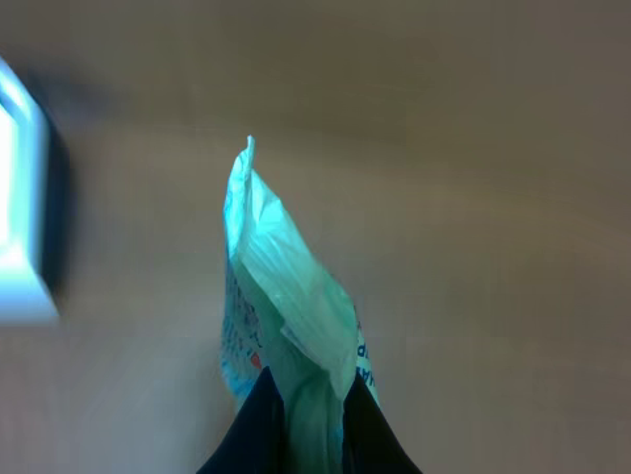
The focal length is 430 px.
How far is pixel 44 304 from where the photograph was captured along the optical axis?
0.27 meters

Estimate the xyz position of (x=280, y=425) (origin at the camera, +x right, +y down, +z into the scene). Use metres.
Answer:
(-0.006, 0.032, 0.073)

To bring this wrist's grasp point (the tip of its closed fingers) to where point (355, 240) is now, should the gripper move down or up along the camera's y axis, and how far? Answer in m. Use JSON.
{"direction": "up", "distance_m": 0.032}

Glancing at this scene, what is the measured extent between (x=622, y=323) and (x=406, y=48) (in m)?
0.28

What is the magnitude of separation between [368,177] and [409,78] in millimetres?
104

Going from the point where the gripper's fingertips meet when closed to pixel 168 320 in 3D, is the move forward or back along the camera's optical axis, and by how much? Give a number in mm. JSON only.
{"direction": "forward", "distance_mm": 179}

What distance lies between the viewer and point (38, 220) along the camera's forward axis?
10.09 inches

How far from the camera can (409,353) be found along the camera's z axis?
0.29m

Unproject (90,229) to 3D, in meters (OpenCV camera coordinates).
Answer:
(-0.151, -0.005, 0.286)

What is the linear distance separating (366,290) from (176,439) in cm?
15.2

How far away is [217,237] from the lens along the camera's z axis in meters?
0.30

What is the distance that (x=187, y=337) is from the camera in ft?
0.90

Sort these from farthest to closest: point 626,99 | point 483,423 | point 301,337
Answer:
point 626,99 → point 483,423 → point 301,337

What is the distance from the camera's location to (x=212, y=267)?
0.29 meters

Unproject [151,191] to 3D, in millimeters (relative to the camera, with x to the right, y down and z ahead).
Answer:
(-115, -32, 302)

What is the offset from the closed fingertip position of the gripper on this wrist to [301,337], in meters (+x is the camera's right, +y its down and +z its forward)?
(-0.003, -0.015, -0.013)

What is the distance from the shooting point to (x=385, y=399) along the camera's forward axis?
0.28 meters

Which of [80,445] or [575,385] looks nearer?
[80,445]

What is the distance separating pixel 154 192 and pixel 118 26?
0.415 feet

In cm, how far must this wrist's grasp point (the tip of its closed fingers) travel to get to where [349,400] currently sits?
2.1

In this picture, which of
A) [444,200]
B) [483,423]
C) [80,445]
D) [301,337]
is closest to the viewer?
[301,337]

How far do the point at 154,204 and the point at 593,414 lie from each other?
0.34m

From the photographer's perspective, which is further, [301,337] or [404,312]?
[404,312]

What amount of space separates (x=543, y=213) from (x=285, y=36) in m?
0.25

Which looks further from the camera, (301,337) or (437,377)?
(437,377)

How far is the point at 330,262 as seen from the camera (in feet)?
1.00

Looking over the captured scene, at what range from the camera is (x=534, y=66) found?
0.40m
